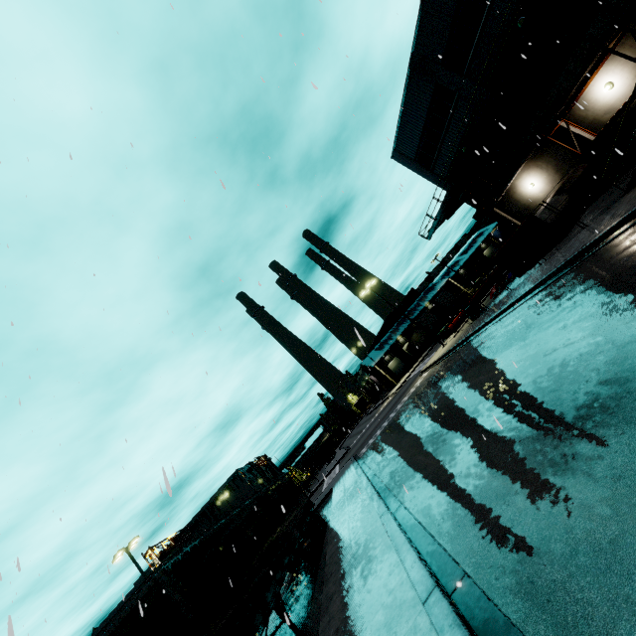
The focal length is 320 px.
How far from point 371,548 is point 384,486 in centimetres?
469

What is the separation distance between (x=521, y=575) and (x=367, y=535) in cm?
629

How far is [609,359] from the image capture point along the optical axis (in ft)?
18.1

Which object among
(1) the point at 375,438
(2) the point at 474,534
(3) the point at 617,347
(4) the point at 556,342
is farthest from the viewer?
(1) the point at 375,438

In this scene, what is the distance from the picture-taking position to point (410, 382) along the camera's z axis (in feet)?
131

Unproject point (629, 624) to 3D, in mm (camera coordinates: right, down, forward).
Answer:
(2505, 2465, 2557)

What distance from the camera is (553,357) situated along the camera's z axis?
7.67 meters

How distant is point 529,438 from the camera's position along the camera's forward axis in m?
5.92

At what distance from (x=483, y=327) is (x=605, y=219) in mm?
8953

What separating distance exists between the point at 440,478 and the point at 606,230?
9817mm

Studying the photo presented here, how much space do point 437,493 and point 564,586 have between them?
15.6ft

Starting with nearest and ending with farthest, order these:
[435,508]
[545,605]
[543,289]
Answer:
[545,605] < [435,508] < [543,289]

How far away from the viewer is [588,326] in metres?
7.20

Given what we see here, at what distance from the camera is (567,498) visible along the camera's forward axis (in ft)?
13.3

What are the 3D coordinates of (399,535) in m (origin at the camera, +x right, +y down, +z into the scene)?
(1.81, 4.80, 7.03)

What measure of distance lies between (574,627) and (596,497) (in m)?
1.42

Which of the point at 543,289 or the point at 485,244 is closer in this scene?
the point at 543,289

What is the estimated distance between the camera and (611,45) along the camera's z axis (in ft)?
49.0

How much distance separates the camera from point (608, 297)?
24.2ft

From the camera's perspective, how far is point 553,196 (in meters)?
19.3

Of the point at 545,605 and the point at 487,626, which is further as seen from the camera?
the point at 487,626

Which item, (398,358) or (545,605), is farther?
(398,358)

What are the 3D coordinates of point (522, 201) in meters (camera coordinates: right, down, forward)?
(15.70, -8.98, 24.45)
